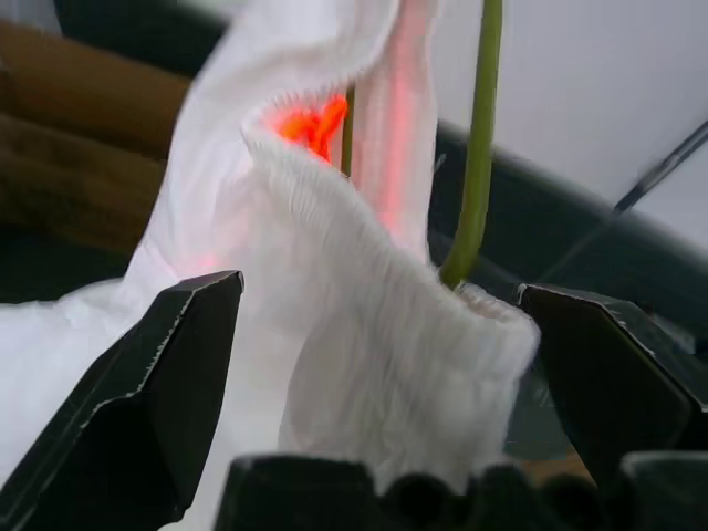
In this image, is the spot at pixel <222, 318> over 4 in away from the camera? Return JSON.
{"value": false}
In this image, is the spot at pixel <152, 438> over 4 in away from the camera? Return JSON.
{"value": false}
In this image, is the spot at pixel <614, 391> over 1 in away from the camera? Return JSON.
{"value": true}
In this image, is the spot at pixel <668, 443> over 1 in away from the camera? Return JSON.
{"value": true}
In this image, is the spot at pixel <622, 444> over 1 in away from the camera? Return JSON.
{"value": true}
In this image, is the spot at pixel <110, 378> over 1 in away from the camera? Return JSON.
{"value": true}
